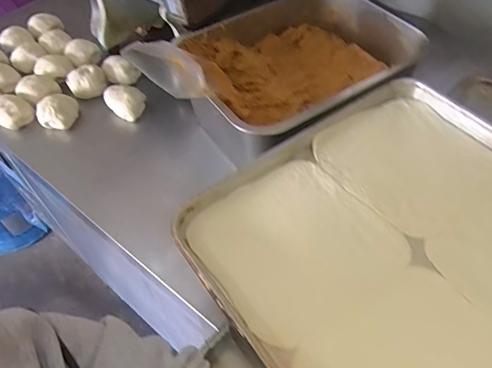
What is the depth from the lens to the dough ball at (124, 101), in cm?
74.5
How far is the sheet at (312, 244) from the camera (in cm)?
44.4
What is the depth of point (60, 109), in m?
0.71
